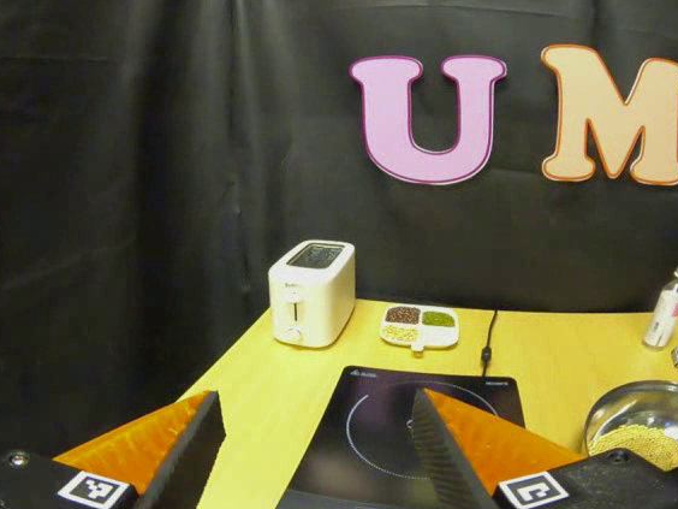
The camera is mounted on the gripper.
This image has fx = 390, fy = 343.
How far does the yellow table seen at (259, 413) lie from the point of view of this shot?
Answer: It's about 51.5 cm away.
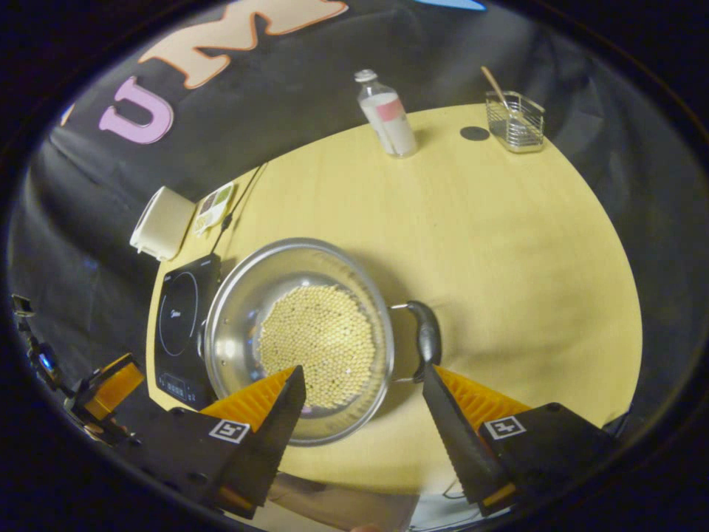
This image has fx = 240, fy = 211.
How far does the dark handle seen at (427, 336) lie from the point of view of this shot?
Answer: It's about 17.7 cm away.
